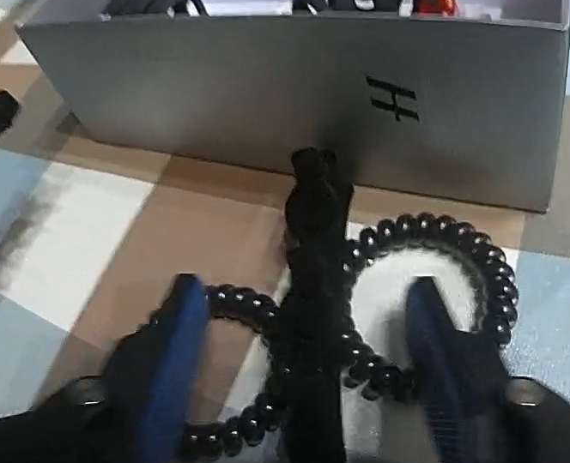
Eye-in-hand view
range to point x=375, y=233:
14.4 centimeters
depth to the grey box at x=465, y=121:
11.8 centimeters
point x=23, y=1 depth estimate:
35.6 centimeters
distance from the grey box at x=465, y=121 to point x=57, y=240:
15.2 centimeters
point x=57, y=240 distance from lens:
19.1 centimeters
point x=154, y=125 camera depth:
18.1 centimeters
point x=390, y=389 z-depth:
12.3 centimeters
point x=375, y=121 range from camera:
13.3 centimeters
